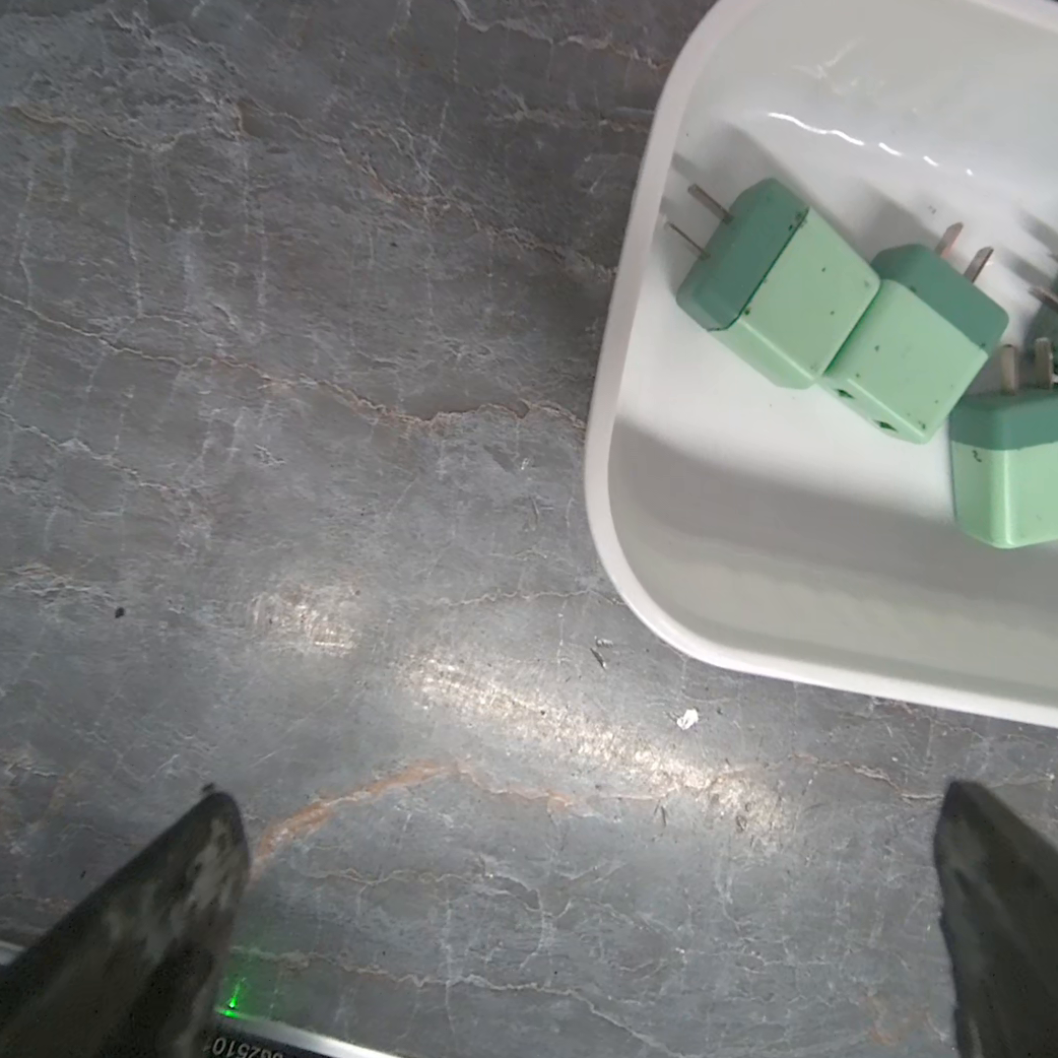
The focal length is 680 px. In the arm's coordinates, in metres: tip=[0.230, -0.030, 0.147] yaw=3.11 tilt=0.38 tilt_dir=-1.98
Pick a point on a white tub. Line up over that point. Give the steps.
White tub: pixel (864, 614)
Going straight down, the gripper lands at: (517, 583)
Error right in the image ≈ 0.112 m
Error up in the image ≈ -0.008 m
Image right, in the arm's axes = (cos(yaw), sin(yaw)) = (cos(3.11), sin(3.11)) = (-1.000, 0.032)
Image up, in the arm's axes = (-sin(yaw), cos(yaw)) = (-0.032, -1.000)
Move = error right × image right + error up × image up = 0.112 × (-1.000, 0.032) + (-0.008) × (-0.032, -1.000) = (-0.112, 0.012) m
Target = tip + move = (0.230, -0.030) + (-0.112, 0.012) = (0.118, -0.018) m
Distance to move = √((-0.112)² + 0.012²) = 0.113 m
Already lined up (within 0.02 m)? 0.113 ≥ 0.02, so no
